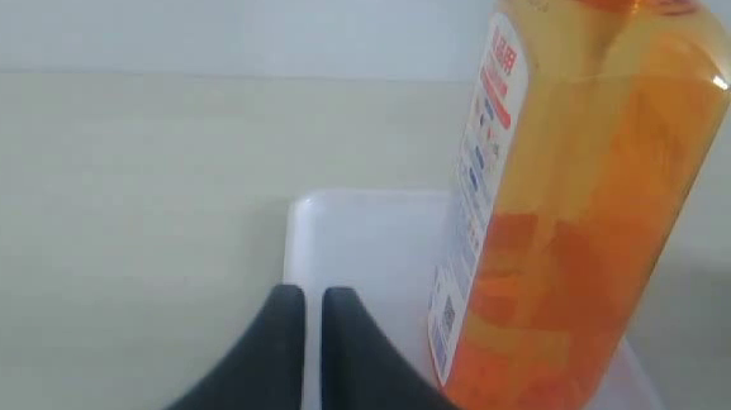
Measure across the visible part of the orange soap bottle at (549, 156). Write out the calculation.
True size ≈ 9.9 cm
Edges: (462, 134), (688, 192)
Apparent size = sqrt((688 - 462)^2 + (192 - 134)^2) = 233 px
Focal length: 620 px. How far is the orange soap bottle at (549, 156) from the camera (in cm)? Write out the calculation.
Distance = focal length * true size / apparent size = 620 * 9.9 / 233 = 26.3 cm
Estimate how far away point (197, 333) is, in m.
0.380
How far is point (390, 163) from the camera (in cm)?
56.0
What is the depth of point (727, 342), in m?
0.384
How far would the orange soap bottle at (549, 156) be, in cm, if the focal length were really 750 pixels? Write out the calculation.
Distance = focal length * true size / apparent size = 750 * 9.9 / 233 = 31.9 cm
